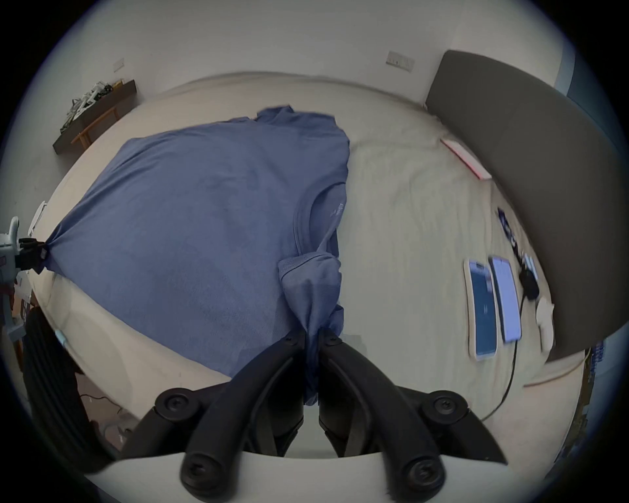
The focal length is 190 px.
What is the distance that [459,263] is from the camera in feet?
0.743

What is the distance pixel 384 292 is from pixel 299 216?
0.421 feet

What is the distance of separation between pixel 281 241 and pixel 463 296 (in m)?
0.251

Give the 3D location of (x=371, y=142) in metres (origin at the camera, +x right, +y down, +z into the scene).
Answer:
(0.129, -0.249, 0.365)

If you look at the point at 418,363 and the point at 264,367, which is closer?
the point at 264,367

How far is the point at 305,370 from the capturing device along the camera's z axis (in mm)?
84

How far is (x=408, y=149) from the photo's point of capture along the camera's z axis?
0.384 meters

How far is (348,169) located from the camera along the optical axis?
0.962 feet

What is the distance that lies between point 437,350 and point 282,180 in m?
0.292

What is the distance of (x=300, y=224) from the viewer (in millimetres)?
206

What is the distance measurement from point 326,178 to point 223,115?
41.1 centimetres

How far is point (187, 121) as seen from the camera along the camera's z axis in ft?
1.229

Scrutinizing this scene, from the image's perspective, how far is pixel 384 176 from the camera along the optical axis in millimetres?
301

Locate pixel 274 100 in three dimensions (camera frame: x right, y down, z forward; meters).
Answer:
(-0.132, -0.497, 0.469)

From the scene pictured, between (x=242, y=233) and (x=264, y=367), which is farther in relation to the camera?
(x=242, y=233)

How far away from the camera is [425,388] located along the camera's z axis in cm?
14.0
